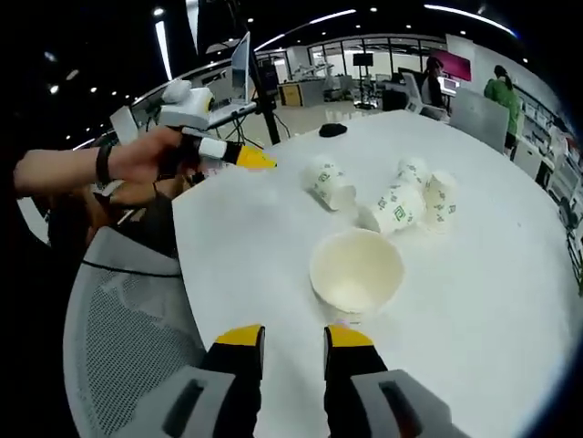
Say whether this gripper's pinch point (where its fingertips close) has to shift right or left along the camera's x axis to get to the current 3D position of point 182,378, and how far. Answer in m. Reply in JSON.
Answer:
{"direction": "left", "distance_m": 0.051}

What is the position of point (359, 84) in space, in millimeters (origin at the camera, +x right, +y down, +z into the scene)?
(1649, -3704, 3502)

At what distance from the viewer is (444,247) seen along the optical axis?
226mm

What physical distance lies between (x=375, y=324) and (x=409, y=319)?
4.3 cm

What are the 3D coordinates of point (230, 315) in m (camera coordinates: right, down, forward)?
(-0.082, 0.107, 0.224)

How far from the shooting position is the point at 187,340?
21.8 cm

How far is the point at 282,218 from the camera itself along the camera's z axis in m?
0.328

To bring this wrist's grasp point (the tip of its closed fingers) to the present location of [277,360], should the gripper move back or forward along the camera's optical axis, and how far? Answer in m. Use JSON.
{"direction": "forward", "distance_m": 0.049}

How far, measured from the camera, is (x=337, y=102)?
4.049 meters

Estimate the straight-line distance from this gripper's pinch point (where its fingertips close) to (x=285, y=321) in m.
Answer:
0.097

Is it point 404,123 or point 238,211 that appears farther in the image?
point 404,123

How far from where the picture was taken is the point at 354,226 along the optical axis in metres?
0.287

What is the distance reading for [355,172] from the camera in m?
0.392

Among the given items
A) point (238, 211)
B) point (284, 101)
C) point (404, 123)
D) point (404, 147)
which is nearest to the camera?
point (238, 211)

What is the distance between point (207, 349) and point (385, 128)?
0.804 m

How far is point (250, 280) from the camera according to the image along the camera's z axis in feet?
0.838

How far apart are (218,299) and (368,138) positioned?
589mm

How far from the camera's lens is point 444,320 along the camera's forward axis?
16.0 cm

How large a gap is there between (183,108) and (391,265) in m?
0.294

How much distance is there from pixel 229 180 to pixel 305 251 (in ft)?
1.032

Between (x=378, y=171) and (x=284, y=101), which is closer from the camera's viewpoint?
(x=378, y=171)

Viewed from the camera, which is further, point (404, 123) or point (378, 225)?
point (404, 123)

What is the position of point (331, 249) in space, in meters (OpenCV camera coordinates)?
(0.031, 0.014, 0.154)

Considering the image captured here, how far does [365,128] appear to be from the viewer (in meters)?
0.587

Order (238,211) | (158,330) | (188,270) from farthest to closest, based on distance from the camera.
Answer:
(238,211) > (188,270) > (158,330)

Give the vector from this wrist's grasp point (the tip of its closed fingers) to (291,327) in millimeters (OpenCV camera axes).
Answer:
(-13, 54, 75)

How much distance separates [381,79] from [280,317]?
15.992 feet
